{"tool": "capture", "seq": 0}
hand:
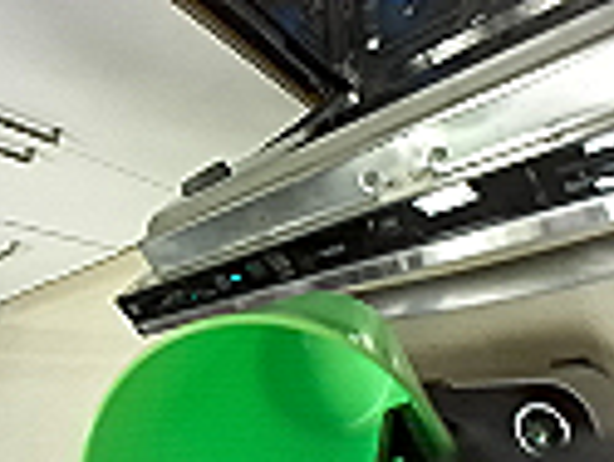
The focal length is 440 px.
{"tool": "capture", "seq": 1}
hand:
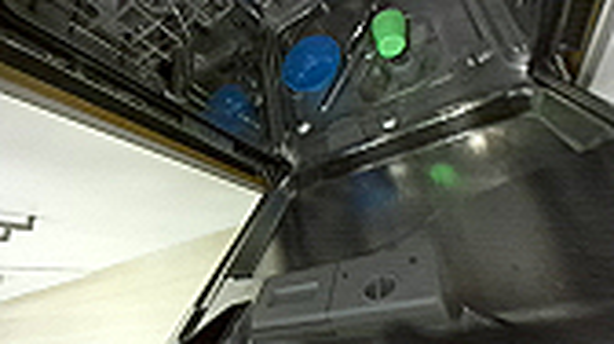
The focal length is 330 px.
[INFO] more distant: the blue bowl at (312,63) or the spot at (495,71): blue bowl at (312,63)
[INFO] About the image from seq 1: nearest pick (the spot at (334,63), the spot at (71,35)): spot at (71,35)
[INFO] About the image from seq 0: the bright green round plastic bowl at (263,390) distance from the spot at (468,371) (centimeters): 69.4
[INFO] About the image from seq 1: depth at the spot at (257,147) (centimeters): 75.7
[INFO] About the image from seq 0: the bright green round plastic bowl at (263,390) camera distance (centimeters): 17.8
